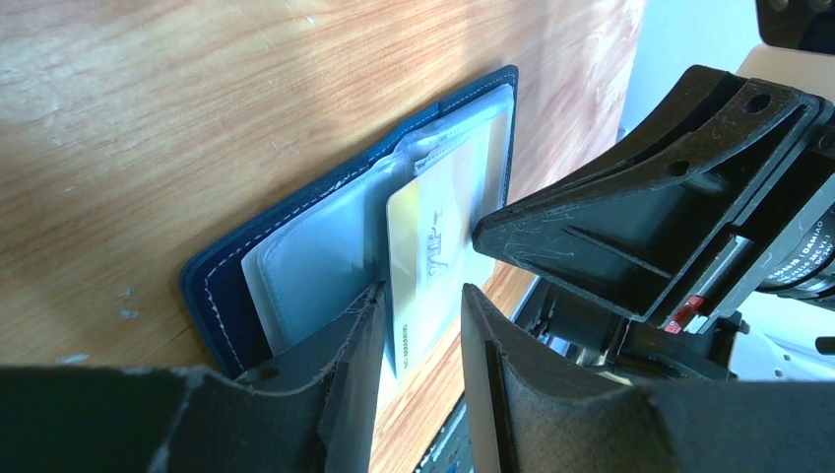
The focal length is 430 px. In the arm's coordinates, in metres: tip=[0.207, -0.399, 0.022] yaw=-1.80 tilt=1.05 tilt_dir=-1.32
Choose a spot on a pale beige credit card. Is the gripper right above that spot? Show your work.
Pale beige credit card: pixel (433, 246)
Spot straight below the gripper: (406, 284)
Error right in the picture ≈ 0.016 m
Error up in the picture ≈ 0.009 m
Picture right, in the arm's axes = (cos(yaw), sin(yaw)) = (cos(-1.80), sin(-1.80)) = (-0.227, -0.974)
Picture up, in the arm's axes = (-sin(yaw), cos(yaw)) = (0.974, -0.227)
Move = error right × picture right + error up × picture up = 0.016 × (-0.227, -0.974) + 0.009 × (0.974, -0.227) = (0.005, -0.018) m
Target = tip + move = (0.207, -0.399) + (0.005, -0.018) = (0.212, -0.417) m
Distance to move = √(0.005² + (-0.018)²) = 0.019 m
Lined up (within 0.02 m)? 0.019 < 0.02, so yes
